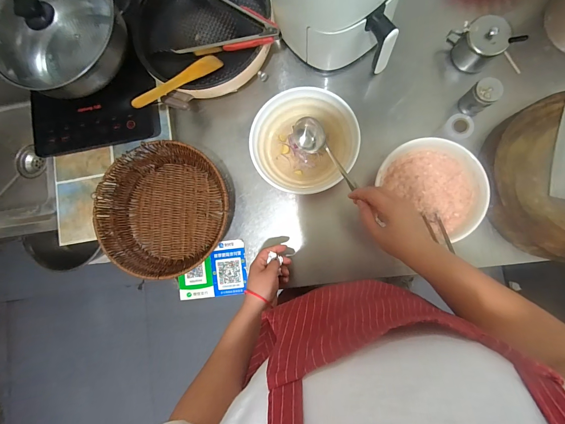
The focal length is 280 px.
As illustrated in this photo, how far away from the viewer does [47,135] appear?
2.102 feet

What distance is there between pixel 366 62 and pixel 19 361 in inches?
80.02

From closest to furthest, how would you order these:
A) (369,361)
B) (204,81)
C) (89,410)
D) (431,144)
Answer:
(369,361) → (431,144) → (204,81) → (89,410)

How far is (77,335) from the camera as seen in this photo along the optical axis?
1.481m

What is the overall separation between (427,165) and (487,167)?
0.358 feet

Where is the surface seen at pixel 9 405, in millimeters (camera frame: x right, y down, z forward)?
(-1367, 970, 1418)

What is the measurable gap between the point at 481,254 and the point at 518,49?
1.393 ft

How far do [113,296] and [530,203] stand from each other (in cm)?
169.6

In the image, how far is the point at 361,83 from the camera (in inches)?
26.33

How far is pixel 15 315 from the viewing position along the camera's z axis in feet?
4.683

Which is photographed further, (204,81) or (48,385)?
(48,385)

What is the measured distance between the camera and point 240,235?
63.6 cm

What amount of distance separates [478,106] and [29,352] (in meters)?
2.117

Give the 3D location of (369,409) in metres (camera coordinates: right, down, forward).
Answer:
(0.063, 0.143, 0.205)

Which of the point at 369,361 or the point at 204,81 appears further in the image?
the point at 204,81

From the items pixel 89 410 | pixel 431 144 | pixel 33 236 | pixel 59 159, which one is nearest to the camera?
pixel 431 144

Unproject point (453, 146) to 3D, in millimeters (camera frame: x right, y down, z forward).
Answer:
(316, -121, 524)

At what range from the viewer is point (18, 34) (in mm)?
581

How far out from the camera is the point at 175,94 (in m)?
0.591

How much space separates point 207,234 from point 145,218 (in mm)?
152

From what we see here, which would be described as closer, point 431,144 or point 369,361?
point 369,361

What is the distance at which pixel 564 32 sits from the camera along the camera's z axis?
1.859ft

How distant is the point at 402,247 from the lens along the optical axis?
38.7cm
